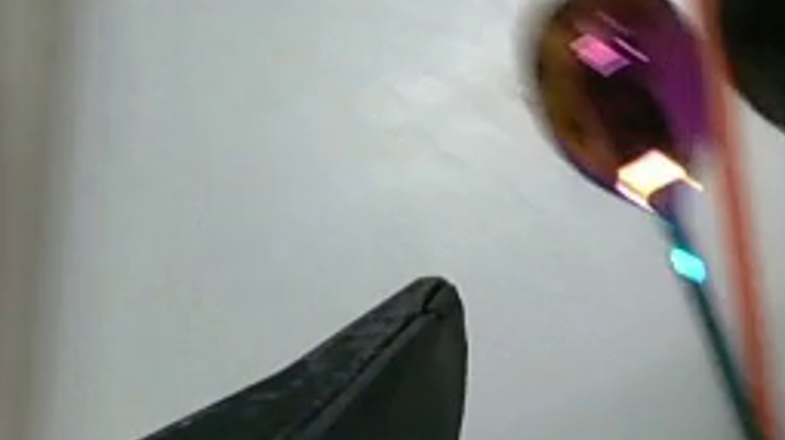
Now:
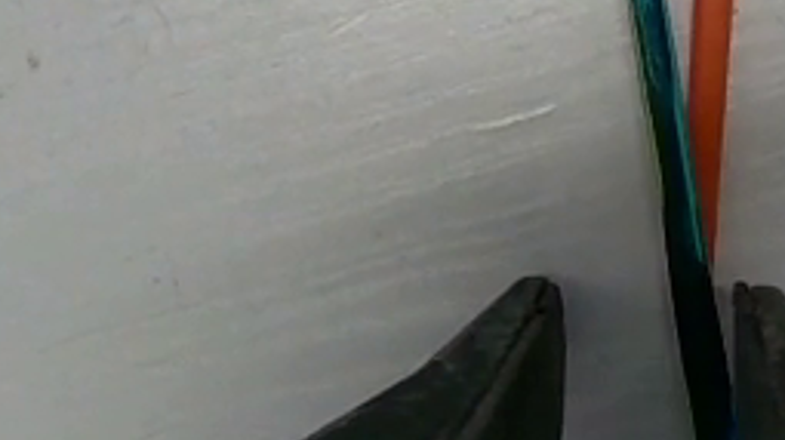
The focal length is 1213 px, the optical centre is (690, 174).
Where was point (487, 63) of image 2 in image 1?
[642, 390]
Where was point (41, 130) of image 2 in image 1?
out of view
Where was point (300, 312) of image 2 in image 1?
out of view
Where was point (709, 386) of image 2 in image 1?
out of view
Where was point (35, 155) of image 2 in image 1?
out of view
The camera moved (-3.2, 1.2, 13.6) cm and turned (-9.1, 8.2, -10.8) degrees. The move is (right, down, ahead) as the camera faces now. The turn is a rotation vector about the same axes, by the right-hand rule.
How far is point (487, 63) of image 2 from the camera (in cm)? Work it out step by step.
Same point in image 1: (642, 390)
Lens distortion: small
Corrected for the turn = (642, 390) rotated by (9.1, -8.2, 10.8) degrees = (447, 169)
Disparity in y = 169 − 63 = 106 px
Pixels from centre = 169 − 174 = -5 px
Depth = (focal length × move down − pixels from centre × move ahead) ÷ disparity = (1213 × 1.2 − (-5) × 13.6) ÷ 106 = (1455.6 − (-68)) ÷ 106 = 1523.6 ÷ 106 = 14.4 cm
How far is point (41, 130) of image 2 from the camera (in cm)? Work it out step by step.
Same point in image 1: out of view, so can't triangulate
Depth by eye ≈ 14.3 cm
